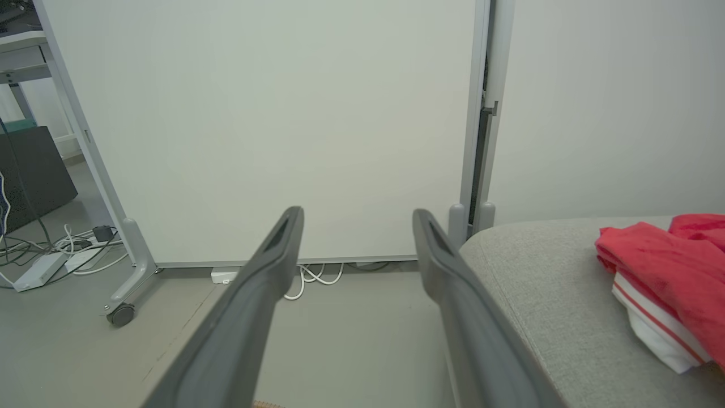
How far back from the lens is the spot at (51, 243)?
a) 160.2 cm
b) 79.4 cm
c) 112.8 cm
c)
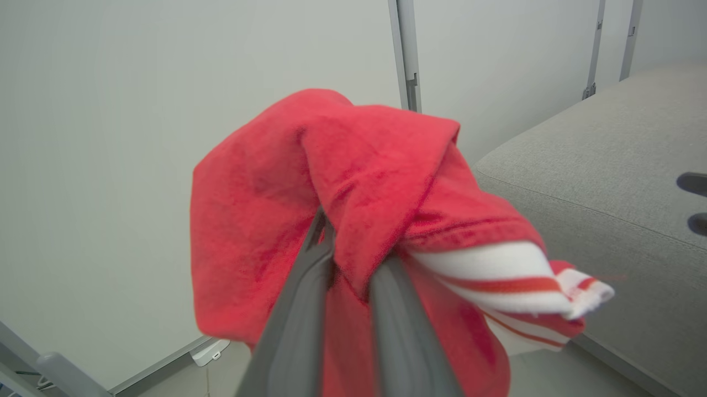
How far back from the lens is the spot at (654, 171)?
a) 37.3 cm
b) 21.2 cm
a)
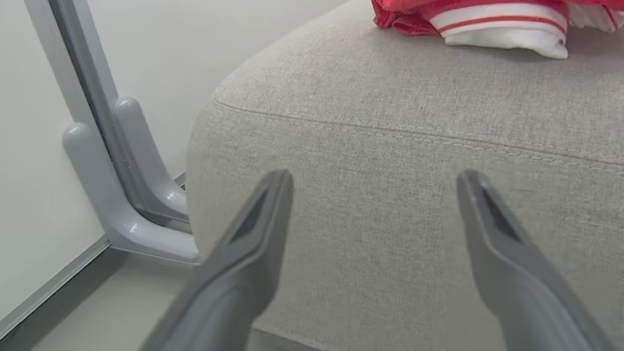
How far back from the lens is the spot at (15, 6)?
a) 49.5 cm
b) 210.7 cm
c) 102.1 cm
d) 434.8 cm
a)
